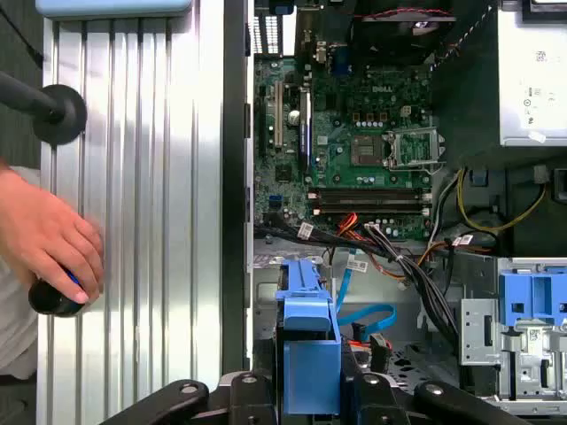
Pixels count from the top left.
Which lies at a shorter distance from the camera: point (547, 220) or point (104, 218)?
I'd say point (547, 220).
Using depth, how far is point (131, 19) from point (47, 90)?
Roughly 15.4 centimeters.
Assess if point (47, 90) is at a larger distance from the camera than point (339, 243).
Yep
